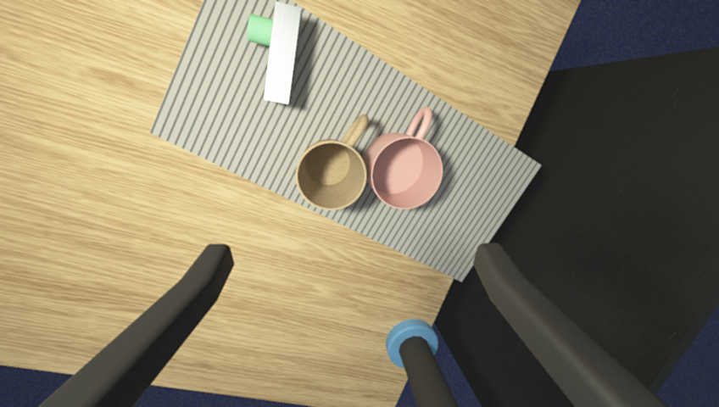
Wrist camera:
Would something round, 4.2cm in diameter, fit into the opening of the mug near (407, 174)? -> yes
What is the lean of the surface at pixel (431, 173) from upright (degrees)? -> ~1 deg
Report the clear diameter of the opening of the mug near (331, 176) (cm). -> ~7.7cm
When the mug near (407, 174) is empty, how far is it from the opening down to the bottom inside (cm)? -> ~6.9cm
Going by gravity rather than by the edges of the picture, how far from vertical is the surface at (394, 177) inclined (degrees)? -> ~90 deg
